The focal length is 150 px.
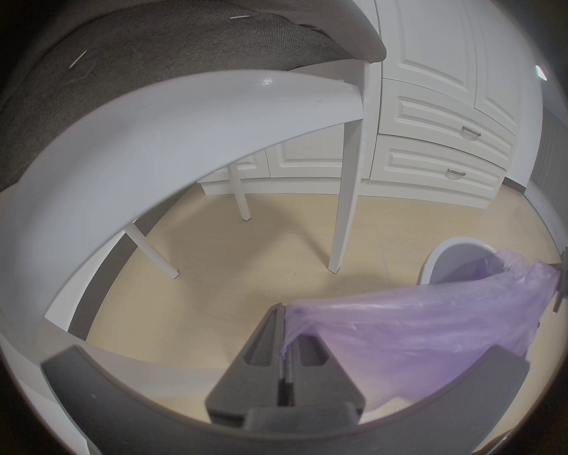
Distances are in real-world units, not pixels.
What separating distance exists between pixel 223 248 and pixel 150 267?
0.320 meters

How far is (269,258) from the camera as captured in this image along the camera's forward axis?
0.444m

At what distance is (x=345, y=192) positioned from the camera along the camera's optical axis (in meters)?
0.225

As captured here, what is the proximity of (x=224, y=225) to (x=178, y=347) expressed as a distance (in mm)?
435

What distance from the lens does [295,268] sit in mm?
408

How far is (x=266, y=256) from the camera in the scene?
449 mm

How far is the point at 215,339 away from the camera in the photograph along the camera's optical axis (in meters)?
0.292

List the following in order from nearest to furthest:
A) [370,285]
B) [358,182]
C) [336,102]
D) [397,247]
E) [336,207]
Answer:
[336,102], [358,182], [370,285], [397,247], [336,207]

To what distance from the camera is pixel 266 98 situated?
0.055m

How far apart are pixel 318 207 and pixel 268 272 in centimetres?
32.1

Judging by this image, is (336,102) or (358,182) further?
(358,182)

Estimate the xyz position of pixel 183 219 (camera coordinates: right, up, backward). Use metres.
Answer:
(-0.477, 0.043, -0.651)

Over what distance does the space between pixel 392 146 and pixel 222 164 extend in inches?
23.98

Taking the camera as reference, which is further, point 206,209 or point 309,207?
point 206,209

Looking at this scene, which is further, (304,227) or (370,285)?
(304,227)

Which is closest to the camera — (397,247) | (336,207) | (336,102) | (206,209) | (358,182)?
(336,102)

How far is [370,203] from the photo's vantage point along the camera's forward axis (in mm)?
567

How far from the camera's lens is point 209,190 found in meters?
0.745

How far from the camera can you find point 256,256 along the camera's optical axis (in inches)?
17.94

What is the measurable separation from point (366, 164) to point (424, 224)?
1.040ft

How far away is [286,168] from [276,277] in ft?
1.357

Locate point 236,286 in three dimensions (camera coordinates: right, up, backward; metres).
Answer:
(-0.127, -0.157, -0.390)

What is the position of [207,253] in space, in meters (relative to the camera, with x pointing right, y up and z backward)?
(-0.257, -0.086, -0.485)
